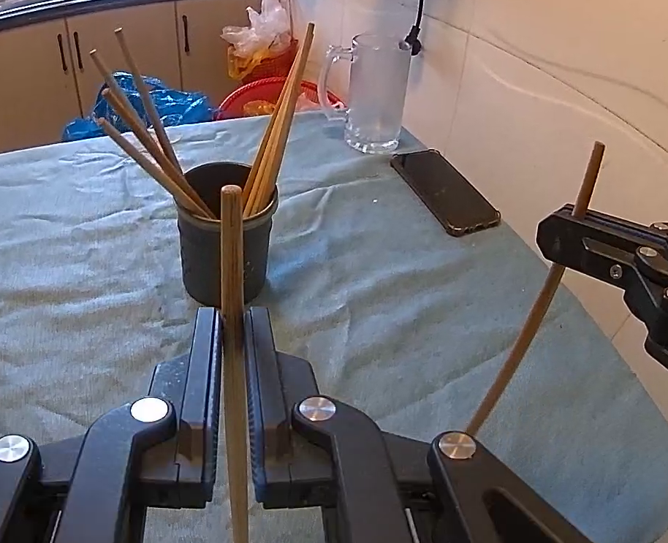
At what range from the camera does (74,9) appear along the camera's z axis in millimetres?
1049

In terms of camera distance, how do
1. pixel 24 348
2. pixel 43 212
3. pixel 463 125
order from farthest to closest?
pixel 463 125 > pixel 43 212 > pixel 24 348

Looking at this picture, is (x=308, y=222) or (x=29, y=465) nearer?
(x=29, y=465)

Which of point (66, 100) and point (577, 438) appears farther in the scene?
point (66, 100)

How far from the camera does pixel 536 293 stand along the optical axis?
1.461ft

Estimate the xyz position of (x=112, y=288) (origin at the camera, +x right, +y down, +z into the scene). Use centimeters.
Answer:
(-19.9, 2.0, 37.5)

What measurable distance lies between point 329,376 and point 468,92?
1.838 ft

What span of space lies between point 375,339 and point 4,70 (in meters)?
1.446

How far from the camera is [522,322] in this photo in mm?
412

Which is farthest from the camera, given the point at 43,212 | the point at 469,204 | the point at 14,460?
the point at 469,204

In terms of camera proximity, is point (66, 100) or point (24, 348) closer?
point (24, 348)

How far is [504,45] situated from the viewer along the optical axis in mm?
586

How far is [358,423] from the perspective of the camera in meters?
0.083

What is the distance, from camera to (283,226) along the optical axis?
47.3 cm

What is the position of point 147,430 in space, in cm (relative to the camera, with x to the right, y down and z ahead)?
(-3.2, 3.0, 7.3)

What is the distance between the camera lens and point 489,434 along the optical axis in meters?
0.323

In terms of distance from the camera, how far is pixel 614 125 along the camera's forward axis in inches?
18.37

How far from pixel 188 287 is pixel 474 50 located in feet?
1.907

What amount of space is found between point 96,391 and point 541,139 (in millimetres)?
626

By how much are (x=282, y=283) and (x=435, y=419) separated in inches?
7.31

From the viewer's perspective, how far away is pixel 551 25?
497 millimetres

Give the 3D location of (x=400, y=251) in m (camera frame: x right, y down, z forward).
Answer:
(0.071, -0.020, 0.470)

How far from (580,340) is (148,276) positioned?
427mm
